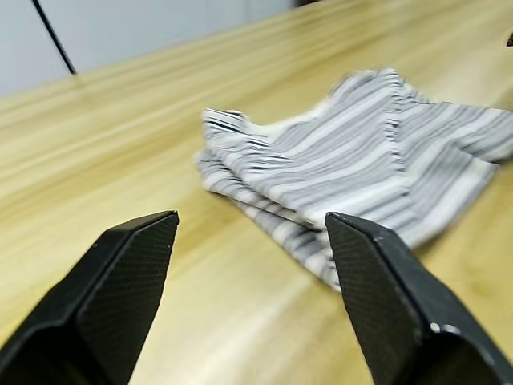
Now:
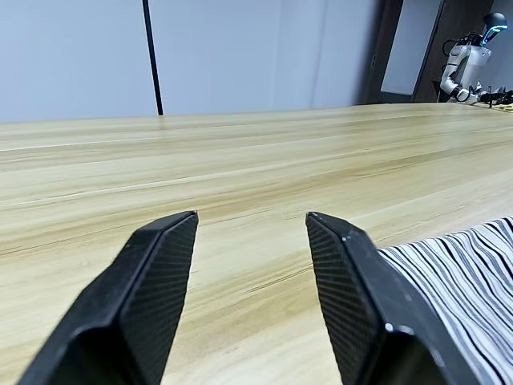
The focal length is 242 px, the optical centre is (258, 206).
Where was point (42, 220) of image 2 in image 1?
out of view
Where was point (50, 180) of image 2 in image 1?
out of view
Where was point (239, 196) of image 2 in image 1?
[172, 134]
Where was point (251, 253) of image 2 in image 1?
[191, 185]
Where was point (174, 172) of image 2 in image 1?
[97, 129]
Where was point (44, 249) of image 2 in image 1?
out of view
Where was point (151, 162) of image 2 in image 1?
[70, 125]
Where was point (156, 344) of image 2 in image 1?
on the gripper
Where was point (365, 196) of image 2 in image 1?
[304, 99]
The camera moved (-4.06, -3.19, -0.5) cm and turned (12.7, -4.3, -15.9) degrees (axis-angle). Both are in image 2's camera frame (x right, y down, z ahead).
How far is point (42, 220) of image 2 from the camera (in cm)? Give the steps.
In image 1: out of view, so can't triangulate
Estimated depth ≈ 27.4 cm
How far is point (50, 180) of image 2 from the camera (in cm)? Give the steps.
In image 1: out of view, so can't triangulate
Estimated depth ≈ 35.5 cm
